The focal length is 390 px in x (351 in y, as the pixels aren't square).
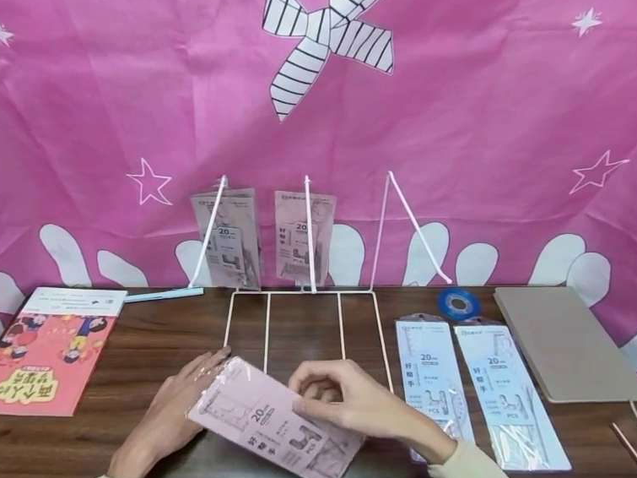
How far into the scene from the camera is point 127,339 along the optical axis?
0.618 meters

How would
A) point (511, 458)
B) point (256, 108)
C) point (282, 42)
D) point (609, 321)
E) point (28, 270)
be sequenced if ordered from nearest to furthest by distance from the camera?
point (282, 42) → point (256, 108) → point (511, 458) → point (28, 270) → point (609, 321)

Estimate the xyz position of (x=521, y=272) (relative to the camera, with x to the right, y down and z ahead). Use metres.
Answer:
(0.362, 0.066, 0.728)

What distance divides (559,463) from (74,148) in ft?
2.472

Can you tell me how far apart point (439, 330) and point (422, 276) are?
0.384ft

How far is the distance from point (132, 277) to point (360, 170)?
478mm

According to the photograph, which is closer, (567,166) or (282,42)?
(282,42)

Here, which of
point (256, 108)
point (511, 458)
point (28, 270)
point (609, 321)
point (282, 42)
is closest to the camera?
point (282, 42)

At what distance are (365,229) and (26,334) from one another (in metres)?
0.578

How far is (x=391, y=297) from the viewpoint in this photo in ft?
2.341

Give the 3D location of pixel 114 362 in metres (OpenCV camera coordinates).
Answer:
(-0.312, 0.208, 0.586)

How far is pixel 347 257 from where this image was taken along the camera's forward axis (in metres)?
0.681

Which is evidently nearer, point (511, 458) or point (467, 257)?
point (511, 458)

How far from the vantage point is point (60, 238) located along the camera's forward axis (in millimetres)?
603

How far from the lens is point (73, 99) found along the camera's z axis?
42.0 centimetres

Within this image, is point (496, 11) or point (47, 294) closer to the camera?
point (496, 11)

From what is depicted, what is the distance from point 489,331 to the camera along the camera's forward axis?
2.181 feet

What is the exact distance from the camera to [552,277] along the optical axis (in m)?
0.729

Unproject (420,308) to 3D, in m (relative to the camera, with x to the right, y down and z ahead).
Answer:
(0.174, 0.130, 0.692)

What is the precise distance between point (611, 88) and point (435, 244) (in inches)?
12.59

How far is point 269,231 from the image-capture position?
1.971 ft

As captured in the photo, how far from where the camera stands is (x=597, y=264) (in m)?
0.662

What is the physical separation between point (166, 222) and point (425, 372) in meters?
0.454
